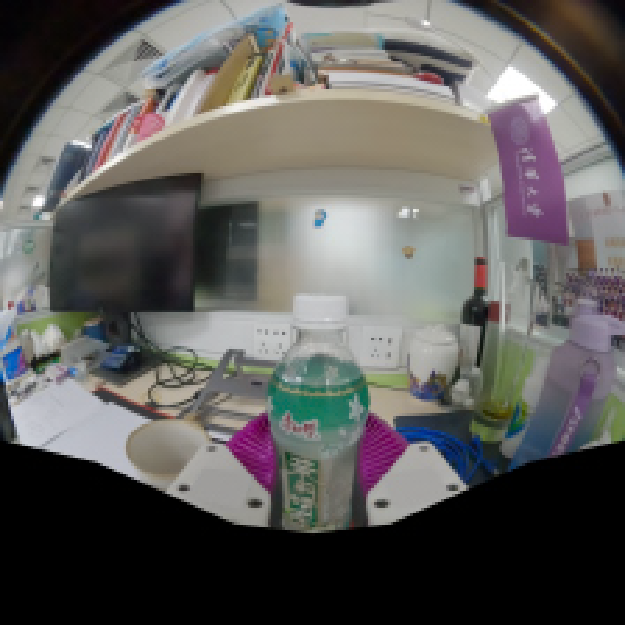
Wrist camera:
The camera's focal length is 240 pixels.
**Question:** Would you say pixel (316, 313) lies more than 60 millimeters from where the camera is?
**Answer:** Yes

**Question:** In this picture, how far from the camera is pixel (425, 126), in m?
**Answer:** It's roughly 0.256 meters from the lens.

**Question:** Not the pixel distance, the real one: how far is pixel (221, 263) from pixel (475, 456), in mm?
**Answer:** 627 millimeters or so.

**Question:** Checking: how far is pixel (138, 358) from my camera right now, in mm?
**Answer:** It's about 509 millimeters away.

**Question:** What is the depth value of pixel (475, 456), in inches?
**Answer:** Approximately 8.8 inches.

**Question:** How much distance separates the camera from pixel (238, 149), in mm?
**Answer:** It's 362 millimeters away.

